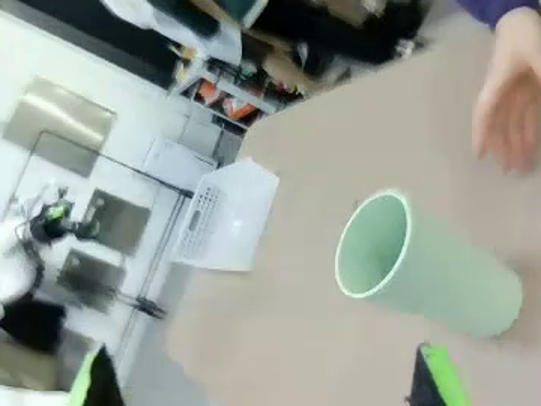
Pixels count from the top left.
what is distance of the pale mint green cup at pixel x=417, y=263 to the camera 37.3 centimeters
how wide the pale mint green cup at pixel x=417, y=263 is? 7.0 centimeters
